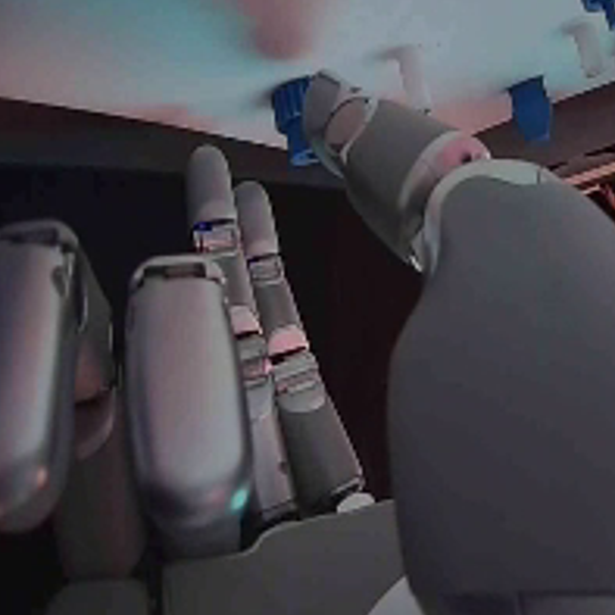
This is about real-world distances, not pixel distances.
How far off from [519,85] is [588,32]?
5.3 centimetres

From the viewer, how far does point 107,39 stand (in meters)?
0.09

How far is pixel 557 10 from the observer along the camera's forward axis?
0.372ft

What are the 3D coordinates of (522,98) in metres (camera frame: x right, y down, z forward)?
(0.104, -0.082, 0.176)

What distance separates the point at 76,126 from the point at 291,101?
0.241 ft

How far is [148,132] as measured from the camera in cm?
14.4

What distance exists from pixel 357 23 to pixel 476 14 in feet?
0.13

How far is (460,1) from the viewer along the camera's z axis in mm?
103

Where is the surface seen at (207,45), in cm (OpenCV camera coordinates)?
(-2.7, -5.4, 10.0)

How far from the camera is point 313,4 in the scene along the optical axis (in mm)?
95

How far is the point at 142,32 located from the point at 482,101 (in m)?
0.17

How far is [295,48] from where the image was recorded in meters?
0.11

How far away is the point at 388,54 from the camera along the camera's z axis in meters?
0.13

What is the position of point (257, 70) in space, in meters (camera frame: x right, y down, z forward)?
(-0.016, -0.057, 0.119)

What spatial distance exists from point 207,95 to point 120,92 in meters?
0.03

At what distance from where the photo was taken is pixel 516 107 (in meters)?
0.18

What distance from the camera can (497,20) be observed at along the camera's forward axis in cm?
11.6
